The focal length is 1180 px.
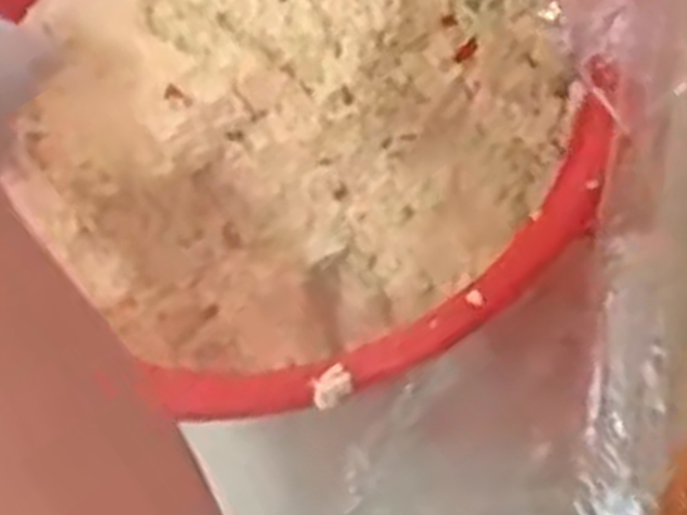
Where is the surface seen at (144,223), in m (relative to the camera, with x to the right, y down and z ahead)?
(-0.120, -0.022, 0.745)

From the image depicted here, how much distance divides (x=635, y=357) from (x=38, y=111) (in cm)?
42.6

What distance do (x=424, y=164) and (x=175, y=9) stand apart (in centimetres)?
19.3

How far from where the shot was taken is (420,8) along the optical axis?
0.762m

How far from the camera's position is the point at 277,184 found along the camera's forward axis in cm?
74.2

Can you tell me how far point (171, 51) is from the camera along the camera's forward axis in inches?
29.49

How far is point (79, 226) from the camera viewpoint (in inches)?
28.95

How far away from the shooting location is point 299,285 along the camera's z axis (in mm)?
756

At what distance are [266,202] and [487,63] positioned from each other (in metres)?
0.164

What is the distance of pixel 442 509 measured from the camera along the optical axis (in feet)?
2.172

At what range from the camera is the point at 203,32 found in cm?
74.8

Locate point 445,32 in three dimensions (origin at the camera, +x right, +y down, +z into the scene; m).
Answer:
(0.066, -0.144, 0.747)

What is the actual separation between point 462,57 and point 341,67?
7.8 cm

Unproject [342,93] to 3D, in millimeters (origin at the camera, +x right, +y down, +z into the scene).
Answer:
(0, -103, 742)

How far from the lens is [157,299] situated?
75.0cm

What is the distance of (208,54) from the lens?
0.739 meters

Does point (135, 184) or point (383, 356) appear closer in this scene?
point (383, 356)

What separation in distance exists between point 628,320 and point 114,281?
0.356 meters

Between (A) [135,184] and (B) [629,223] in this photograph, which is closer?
(B) [629,223]

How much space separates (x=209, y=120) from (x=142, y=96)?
0.052 m
